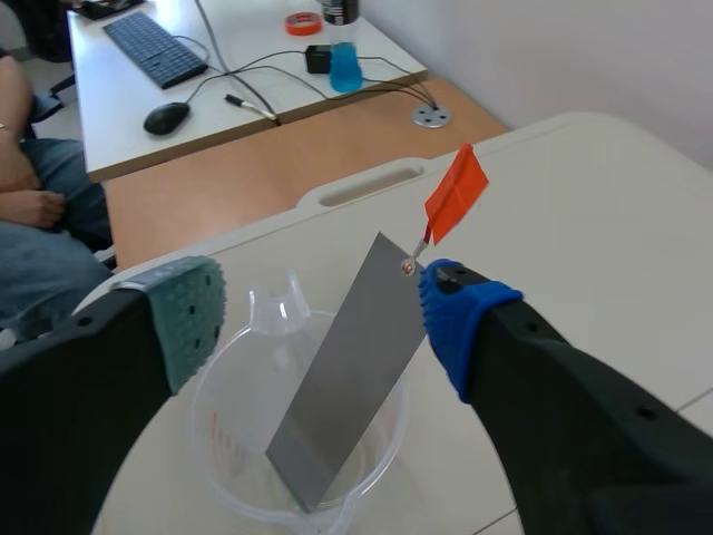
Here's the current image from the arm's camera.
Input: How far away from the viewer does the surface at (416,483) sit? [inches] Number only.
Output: 9.5
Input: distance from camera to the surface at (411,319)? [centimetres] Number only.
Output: 18.0
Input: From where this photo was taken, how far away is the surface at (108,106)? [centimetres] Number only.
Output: 89.4
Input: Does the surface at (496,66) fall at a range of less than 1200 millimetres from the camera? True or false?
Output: True
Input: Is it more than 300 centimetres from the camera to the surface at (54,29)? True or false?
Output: False
